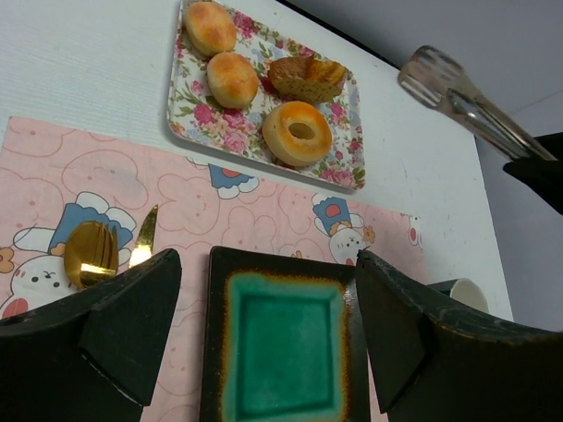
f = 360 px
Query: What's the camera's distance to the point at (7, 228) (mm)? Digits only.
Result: 288
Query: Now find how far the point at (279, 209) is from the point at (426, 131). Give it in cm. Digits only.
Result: 42
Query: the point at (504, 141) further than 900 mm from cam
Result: no
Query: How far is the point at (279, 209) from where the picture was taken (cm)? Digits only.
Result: 45
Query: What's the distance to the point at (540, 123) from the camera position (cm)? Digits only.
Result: 77
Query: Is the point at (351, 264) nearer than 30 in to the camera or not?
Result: yes
